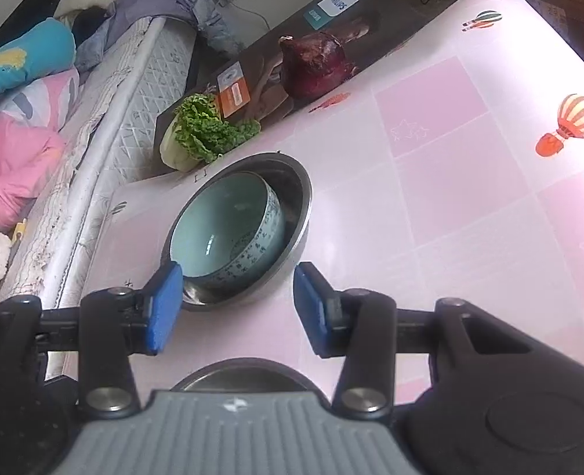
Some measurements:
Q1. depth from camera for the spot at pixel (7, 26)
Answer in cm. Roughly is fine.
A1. 150 centimeters

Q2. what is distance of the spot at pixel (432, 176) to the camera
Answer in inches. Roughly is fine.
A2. 14 inches

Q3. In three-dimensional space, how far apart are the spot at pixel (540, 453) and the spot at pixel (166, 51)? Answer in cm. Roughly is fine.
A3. 148 centimeters

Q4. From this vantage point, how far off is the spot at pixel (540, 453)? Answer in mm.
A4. 48 millimeters

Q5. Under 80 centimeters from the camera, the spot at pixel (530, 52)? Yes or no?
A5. yes

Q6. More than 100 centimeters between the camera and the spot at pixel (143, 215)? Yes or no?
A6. no

